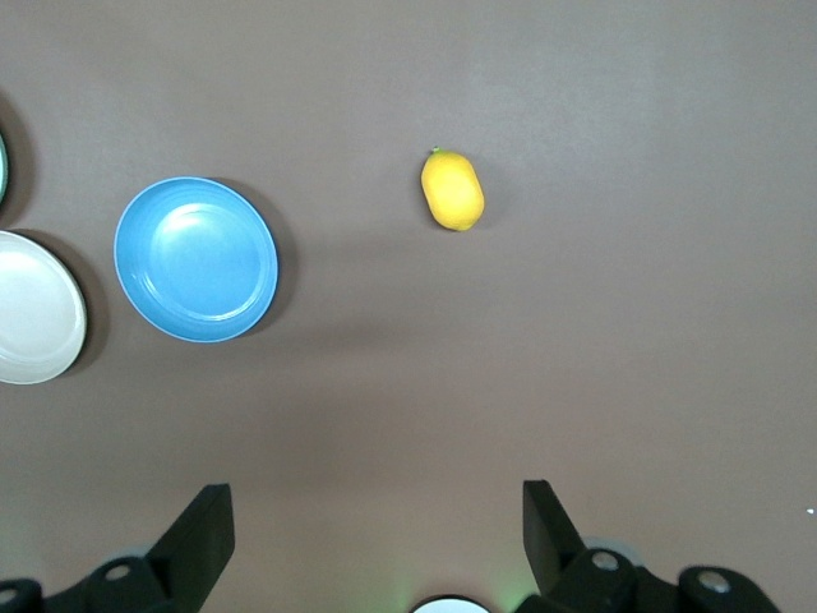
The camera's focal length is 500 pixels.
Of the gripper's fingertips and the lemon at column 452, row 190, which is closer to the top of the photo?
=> the lemon at column 452, row 190
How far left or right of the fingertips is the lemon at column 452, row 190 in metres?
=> right by 0.056 m
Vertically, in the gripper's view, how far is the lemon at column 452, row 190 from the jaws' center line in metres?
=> up by 0.140 m
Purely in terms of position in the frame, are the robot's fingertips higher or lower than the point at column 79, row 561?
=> higher
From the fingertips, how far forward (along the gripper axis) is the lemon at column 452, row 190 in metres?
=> 0.363 m
